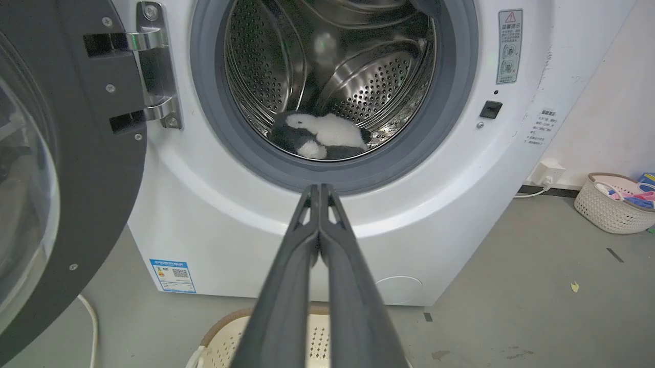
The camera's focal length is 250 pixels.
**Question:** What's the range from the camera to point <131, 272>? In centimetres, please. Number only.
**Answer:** 56.7

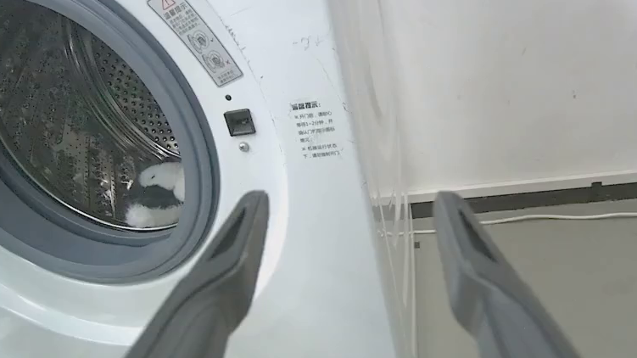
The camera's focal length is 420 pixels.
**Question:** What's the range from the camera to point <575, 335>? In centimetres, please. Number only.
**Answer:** 61.4

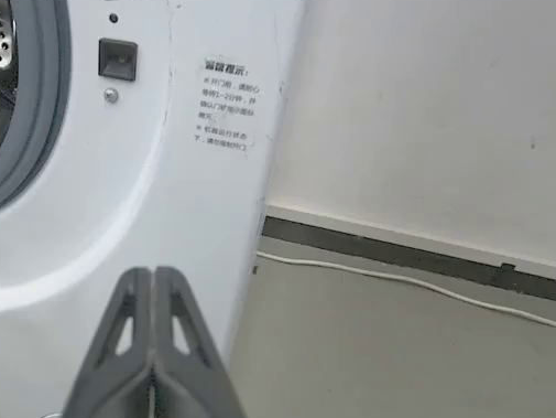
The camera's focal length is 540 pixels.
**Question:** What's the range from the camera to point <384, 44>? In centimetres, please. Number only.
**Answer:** 80.7

